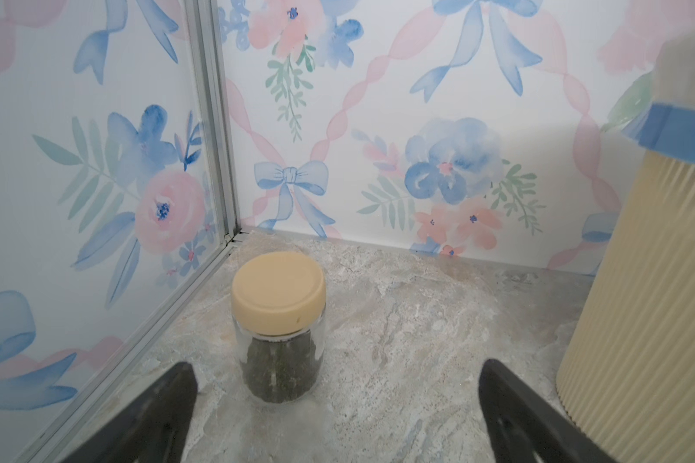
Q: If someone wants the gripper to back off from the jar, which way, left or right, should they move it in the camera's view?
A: Right
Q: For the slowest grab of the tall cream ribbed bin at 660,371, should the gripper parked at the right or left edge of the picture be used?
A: Left
